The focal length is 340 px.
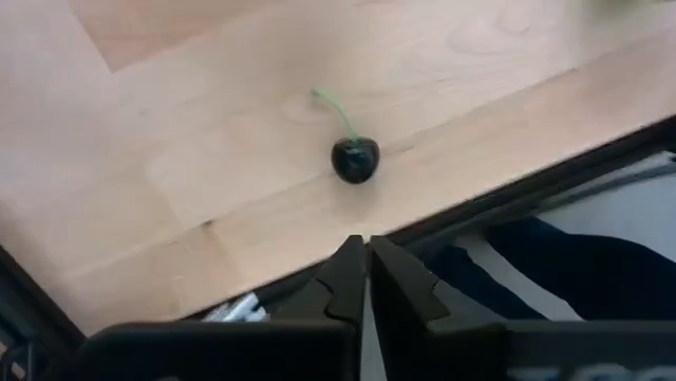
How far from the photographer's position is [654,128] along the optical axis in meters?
0.22

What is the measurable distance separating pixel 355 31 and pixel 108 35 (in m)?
0.12

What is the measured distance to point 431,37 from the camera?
18.4cm

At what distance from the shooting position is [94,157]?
0.19 m

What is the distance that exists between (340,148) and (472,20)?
10.0cm

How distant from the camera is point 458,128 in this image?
8.07 inches

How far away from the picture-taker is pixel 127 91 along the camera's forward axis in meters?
0.18

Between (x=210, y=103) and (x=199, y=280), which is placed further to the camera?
(x=199, y=280)

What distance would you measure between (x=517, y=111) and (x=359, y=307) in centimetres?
19.0

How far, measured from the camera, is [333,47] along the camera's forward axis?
0.592 ft

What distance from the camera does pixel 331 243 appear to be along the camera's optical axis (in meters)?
0.22

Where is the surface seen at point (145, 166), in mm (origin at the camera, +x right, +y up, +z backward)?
(-109, 15, -191)

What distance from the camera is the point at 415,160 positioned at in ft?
0.69

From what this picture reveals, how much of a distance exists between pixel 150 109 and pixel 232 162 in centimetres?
5.0

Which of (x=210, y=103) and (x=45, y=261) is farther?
(x=45, y=261)

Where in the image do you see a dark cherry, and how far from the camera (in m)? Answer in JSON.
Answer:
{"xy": [354, 159], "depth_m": 0.180}

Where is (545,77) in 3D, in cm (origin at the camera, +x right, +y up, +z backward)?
(12.1, 6.8, -20.0)
